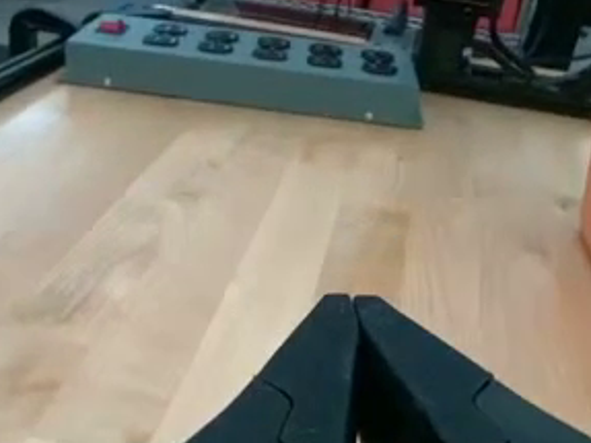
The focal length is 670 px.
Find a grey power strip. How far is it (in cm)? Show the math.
Pixel: (287, 73)
Edge pixels: (66, 44), (419, 90)
Span in pixels = sqrt((419 - 66)^2 + (90 - 44)^2) = 356 px
Real span: about 32.7 cm
Depth = focal length * real span / span in pixels = 670 * 32.7 / 356 = 61.5 cm
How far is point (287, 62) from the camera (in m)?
0.63
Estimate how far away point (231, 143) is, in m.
0.56
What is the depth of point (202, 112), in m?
0.60
